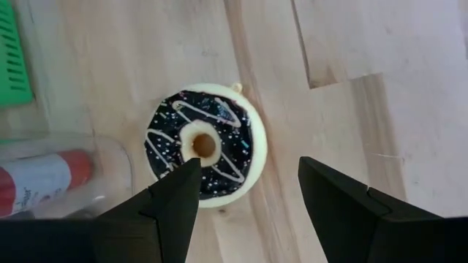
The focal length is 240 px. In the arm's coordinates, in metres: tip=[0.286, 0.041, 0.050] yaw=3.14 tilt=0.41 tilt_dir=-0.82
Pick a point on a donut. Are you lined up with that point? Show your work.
Donut: at (205, 127)
Where the gripper would land: (267, 156)
Offset right in the image: about -0.038 m
Offset up in the image: about 0.017 m
Image right, in the arm's axes = (cos(yaw), sin(yaw)) = (cos(3.14), sin(3.14)) = (-1.000, 0.002)
Image up, in the arm's axes = (-sin(yaw), cos(yaw)) = (-0.002, -1.000)
Move = offset right * image right + offset up * image up = -0.038 * (-1.000, 0.002) + 0.017 * (-0.002, -1.000) = (0.038, -0.017) m
New position = tip + move = (0.286, 0.041) + (0.038, -0.017) = (0.324, 0.024) m
Length of the move = sqrt(0.038^2 + (-0.017)^2) = 0.042 m
Lined up (within 0.02 m)? 0.042 >= 0.02, so no
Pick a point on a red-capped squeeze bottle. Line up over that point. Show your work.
Red-capped squeeze bottle: at (38, 178)
Where the gripper would land: (267, 156)
Offset right in the image: about -0.148 m
Offset up in the image: about -0.017 m
Image right, in the arm's axes = (cos(yaw), sin(yaw)) = (cos(3.14), sin(3.14)) = (-1.000, 0.002)
Image up, in the arm's axes = (-sin(yaw), cos(yaw)) = (-0.002, -1.000)
Move = offset right * image right + offset up * image up = -0.148 * (-1.000, 0.002) + (-0.017) * (-0.002, -1.000) = (0.148, 0.017) m
New position = tip + move = (0.286, 0.041) + (0.148, 0.017) = (0.434, 0.058) m
Length of the move = sqrt(0.148^2 + 0.017^2) = 0.149 m
Lined up before moving (within 0.02 m)? 0.149 >= 0.02, so no
